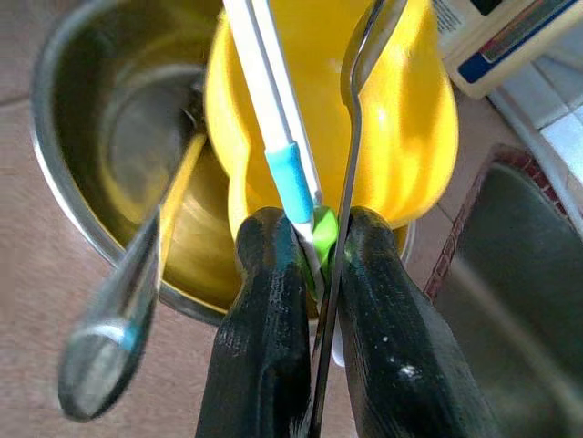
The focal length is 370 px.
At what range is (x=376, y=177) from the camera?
0.614ft

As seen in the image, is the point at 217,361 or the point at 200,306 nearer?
the point at 217,361

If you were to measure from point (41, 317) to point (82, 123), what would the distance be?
71 millimetres

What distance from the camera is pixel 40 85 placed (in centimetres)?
12.4

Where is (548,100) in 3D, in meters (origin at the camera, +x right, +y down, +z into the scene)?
(0.282, -0.130, 0.406)

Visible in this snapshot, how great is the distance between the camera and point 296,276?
74mm

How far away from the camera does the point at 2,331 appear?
11.3 cm

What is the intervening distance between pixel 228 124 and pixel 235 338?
7.2cm

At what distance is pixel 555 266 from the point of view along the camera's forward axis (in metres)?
0.411

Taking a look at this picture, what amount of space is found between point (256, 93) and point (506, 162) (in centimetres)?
36.7

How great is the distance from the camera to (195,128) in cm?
17.4

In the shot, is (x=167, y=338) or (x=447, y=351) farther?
(x=167, y=338)

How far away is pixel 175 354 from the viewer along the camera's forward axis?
5.28 inches

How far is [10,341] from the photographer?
0.113 m

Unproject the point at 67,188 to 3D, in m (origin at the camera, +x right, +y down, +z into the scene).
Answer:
(-0.074, -0.010, 0.120)

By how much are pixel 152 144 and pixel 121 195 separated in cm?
3.1

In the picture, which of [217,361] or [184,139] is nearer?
[217,361]
